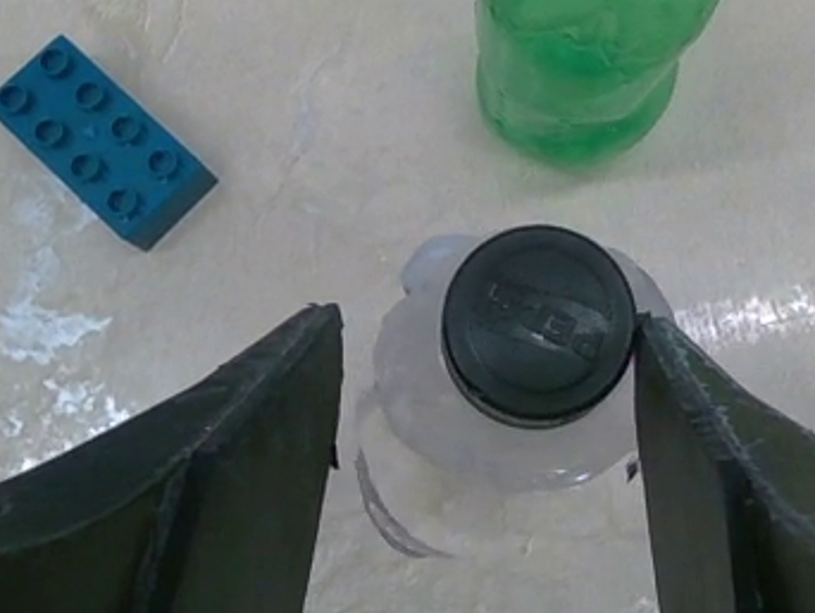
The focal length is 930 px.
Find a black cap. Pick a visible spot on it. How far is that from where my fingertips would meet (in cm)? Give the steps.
Where the fingertips would meet: at (485, 335), depth ≈ 14.8 cm
Black cap: at (539, 323), depth ≈ 13.7 cm
Ahead = object depth − fingertip depth = 13.7 − 14.8 = -1.1 cm
Right of the fingertips ≈ 0.9 cm
Down from the fingertips ≈ -0.4 cm
Total distance = √(ahead² + right² + down²) = √((-1.1)² + 0.9² + (-0.4)²) = 1.5 cm
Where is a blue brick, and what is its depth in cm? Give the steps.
Location: (103, 139)
Opposite edges: (24, 67), (179, 218)
Size in pixels = √((179 − 24)² + (218 − 67)²) = 216 px
Real size ≈ 6.6 cm
Depth = focal length × real size ÷ size in pixels = 930 × 6.6 ÷ 216 = 28.4 cm
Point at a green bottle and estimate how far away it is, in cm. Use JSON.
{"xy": [594, 8], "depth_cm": 19.5}
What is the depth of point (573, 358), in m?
0.136
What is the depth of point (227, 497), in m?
0.094
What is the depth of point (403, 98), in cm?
30.6
